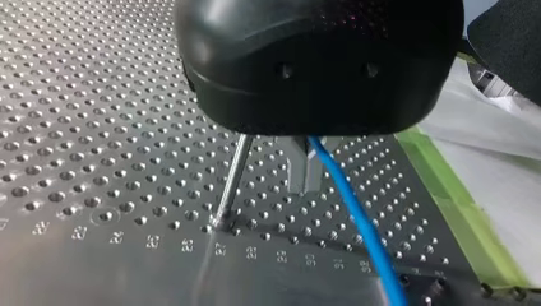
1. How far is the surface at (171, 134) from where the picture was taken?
about 31.6 cm
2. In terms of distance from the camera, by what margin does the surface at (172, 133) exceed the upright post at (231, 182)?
about 8.2 cm
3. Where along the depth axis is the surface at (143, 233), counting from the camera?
about 23.1 cm
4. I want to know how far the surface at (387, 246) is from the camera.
about 28.6 cm
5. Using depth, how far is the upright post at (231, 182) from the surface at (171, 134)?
about 10.6 cm
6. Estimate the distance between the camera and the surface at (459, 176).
about 40.5 cm
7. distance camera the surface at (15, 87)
about 30.5 cm
